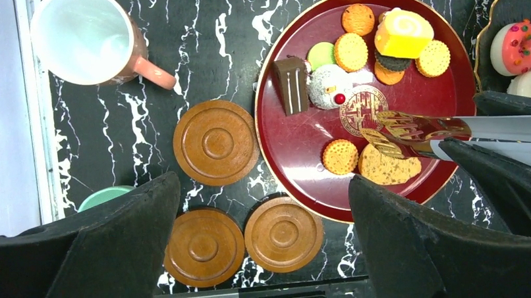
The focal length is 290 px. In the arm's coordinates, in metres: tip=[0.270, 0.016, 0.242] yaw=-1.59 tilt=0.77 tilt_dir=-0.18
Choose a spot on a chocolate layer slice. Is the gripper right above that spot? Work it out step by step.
Chocolate layer slice: pixel (289, 68)
Going straight down, the gripper lands at: (239, 136)
Gap right in the picture ≈ 0.054 m
Gap up in the picture ≈ 0.081 m
Picture right, in the arm's axes = (cos(yaw), sin(yaw)) = (cos(-1.59), sin(-1.59)) = (-0.019, -1.000)
Picture up, in the arm's axes = (-sin(yaw), cos(yaw)) = (1.000, -0.019)
Move = gap right * picture right + gap up * picture up = 0.054 * (-0.019, -1.000) + 0.081 * (1.000, -0.019) = (0.080, -0.056) m
Target = tip + move = (0.270, 0.016) + (0.080, -0.056) = (0.350, -0.040) m
Distance to move = sqrt(0.080^2 + (-0.056)^2) = 0.098 m
Lined up (within 0.02 m)? 0.098 >= 0.02, so no
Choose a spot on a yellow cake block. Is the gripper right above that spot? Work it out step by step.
Yellow cake block: pixel (405, 31)
Going straight down, the gripper lands at: (239, 136)
Gap right in the picture ≈ 0.191 m
Gap up in the picture ≈ 0.126 m
Picture right, in the arm's axes = (cos(yaw), sin(yaw)) = (cos(-1.59), sin(-1.59)) = (-0.019, -1.000)
Picture up, in the arm's axes = (-sin(yaw), cos(yaw)) = (1.000, -0.019)
Move = gap right * picture right + gap up * picture up = 0.191 * (-0.019, -1.000) + 0.126 * (1.000, -0.019) = (0.122, -0.193) m
Target = tip + move = (0.270, 0.016) + (0.122, -0.193) = (0.392, -0.177) m
Distance to move = sqrt(0.122^2 + (-0.193)^2) = 0.228 m
Lined up (within 0.02 m)? 0.228 >= 0.02, so no
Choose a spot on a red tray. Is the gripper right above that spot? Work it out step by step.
Red tray: pixel (294, 136)
Going straight down, the gripper lands at: (239, 136)
Gap right in the picture ≈ 0.073 m
Gap up in the picture ≈ -0.001 m
Picture right, in the arm's axes = (cos(yaw), sin(yaw)) = (cos(-1.59), sin(-1.59)) = (-0.019, -1.000)
Picture up, in the arm's axes = (-sin(yaw), cos(yaw)) = (1.000, -0.019)
Move = gap right * picture right + gap up * picture up = 0.073 * (-0.019, -1.000) + (-0.001) * (1.000, -0.019) = (-0.002, -0.073) m
Target = tip + move = (0.270, 0.016) + (-0.002, -0.073) = (0.268, -0.057) m
Distance to move = sqrt((-0.002)^2 + (-0.073)^2) = 0.073 m
Lined up (within 0.02 m)? 0.073 >= 0.02, so no
